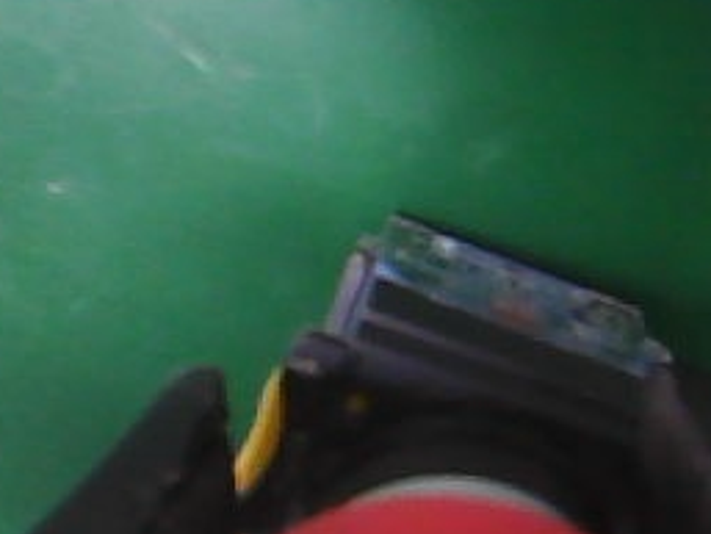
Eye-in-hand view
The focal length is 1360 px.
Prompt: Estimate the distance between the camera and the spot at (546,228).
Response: 16.0 cm

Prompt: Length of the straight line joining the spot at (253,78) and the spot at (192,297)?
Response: 2.8 cm

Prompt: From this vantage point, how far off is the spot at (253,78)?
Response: 15.8 cm

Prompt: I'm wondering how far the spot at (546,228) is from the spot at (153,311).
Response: 4.8 cm

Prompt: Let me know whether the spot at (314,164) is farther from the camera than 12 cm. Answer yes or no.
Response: yes

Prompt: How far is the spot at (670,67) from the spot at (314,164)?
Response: 4.3 cm

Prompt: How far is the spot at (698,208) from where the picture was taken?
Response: 15.8 cm

